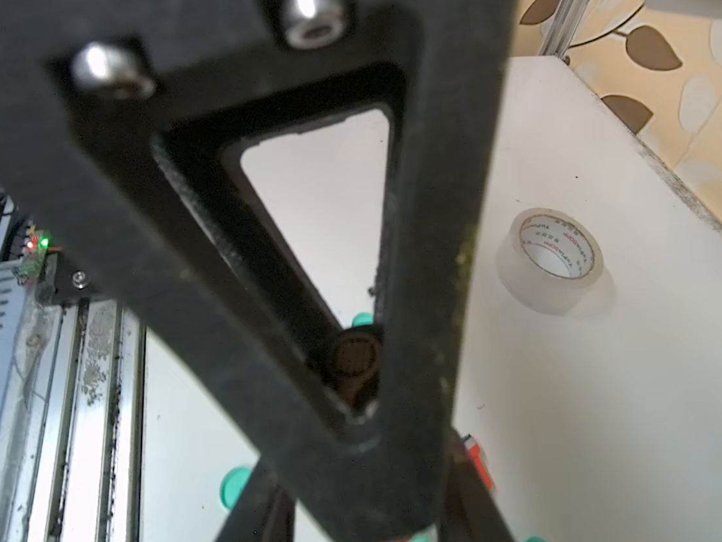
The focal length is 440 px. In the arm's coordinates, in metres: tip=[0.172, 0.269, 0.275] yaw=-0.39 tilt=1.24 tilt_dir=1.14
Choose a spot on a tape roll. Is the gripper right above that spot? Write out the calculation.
Tape roll: pixel (547, 292)
Where the gripper would land: (368, 459)
Offset right in the picture ≈ 0.213 m
Offset up in the picture ≈ 0.225 m
Picture right, in the arm's axes = (cos(yaw), sin(yaw)) = (cos(-0.39), sin(-0.39)) = (0.925, -0.380)
Picture up, in the arm's axes = (-sin(yaw), cos(yaw)) = (0.380, 0.925)
Move = offset right × picture right + offset up × picture up = 0.213 × (0.925, -0.380) + 0.225 × (0.380, 0.925) = (0.283, 0.127) m
New position = tip + move = (0.172, 0.269) + (0.283, 0.127) = (0.455, 0.396) m
Distance to move = √(0.283² + 0.127²) = 0.310 m
Lined up (within 0.02 m)? 0.310 ≥ 0.02, so no
